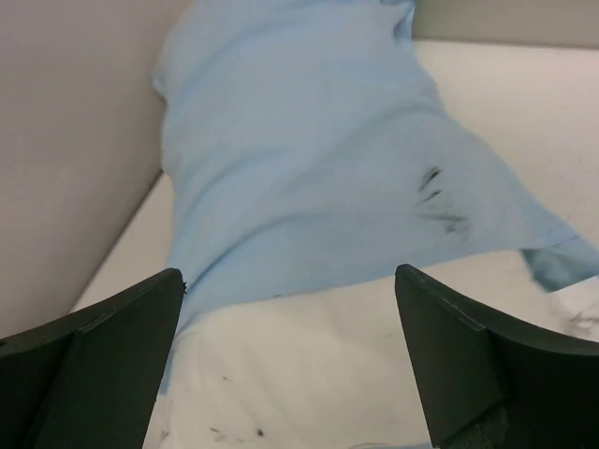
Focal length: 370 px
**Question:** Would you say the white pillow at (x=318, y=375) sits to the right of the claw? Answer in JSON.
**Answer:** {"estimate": true}

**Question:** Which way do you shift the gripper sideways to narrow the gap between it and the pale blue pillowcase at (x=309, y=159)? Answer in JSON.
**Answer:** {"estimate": "right"}

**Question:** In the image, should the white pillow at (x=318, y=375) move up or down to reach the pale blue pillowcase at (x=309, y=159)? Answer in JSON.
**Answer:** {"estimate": "up"}

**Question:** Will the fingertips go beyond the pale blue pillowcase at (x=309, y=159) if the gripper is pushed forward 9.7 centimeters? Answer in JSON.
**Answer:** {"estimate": false}

